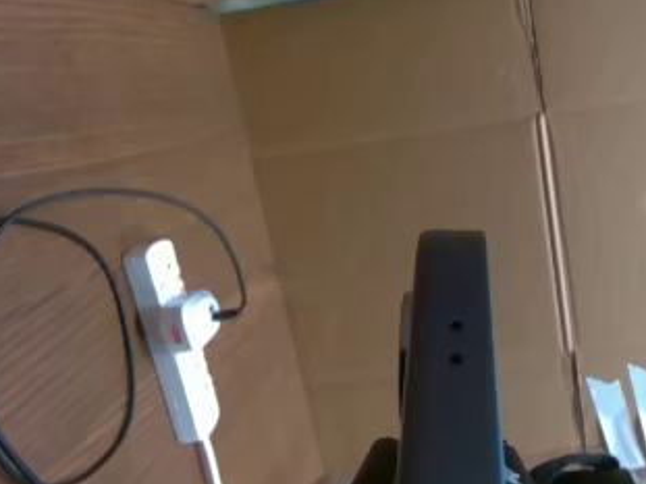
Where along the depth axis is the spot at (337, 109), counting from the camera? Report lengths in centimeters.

100.4cm

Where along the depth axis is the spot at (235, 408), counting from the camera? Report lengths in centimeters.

86.9cm

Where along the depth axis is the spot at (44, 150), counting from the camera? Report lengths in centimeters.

59.7cm

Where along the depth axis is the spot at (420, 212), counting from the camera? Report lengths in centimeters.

101.4cm

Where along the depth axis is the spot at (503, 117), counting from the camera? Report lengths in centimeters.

94.8cm

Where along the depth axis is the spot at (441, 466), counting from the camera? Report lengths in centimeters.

7.4cm

